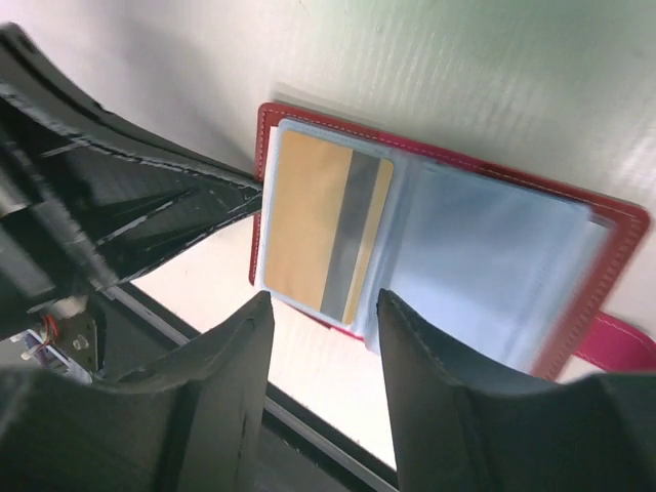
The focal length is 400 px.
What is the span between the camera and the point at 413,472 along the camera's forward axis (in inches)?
3.52

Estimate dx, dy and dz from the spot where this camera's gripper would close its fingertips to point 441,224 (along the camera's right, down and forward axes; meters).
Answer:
(0.047, -0.028, 0.014)

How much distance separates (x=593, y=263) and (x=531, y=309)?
0.028 m

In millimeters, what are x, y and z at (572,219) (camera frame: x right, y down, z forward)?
(88, -11, 144)

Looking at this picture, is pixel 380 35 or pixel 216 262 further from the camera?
pixel 216 262

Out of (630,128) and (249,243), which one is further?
(249,243)

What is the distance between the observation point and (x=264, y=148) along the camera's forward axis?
195mm

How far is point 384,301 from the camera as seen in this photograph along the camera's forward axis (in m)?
0.134

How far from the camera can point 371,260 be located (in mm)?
183

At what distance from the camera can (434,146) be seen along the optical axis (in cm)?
16.1

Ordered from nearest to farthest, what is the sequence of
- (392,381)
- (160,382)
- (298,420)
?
(160,382) → (392,381) → (298,420)

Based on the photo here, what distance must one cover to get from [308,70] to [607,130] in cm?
11.8

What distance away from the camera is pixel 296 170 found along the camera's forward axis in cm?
18.3

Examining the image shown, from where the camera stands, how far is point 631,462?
31mm

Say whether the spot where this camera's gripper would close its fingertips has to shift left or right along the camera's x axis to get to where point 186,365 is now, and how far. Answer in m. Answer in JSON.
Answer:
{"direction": "left", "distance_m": 0.027}

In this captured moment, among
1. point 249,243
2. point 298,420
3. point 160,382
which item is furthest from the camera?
point 298,420

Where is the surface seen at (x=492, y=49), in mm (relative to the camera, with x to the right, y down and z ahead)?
(58, -71, 140)

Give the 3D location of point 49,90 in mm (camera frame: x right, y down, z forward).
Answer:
(-101, -58, 143)

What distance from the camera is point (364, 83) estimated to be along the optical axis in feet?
0.545

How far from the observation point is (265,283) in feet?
0.709

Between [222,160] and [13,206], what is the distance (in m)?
0.100

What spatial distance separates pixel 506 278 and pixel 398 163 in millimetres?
63

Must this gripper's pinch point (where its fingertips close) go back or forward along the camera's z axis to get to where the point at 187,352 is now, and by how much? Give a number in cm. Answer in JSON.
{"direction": "back", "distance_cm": 6.2}

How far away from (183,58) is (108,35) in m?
0.061

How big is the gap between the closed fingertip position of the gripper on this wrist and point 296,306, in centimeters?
6.6

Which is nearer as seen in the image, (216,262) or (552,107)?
(552,107)

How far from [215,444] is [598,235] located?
14.2 centimetres
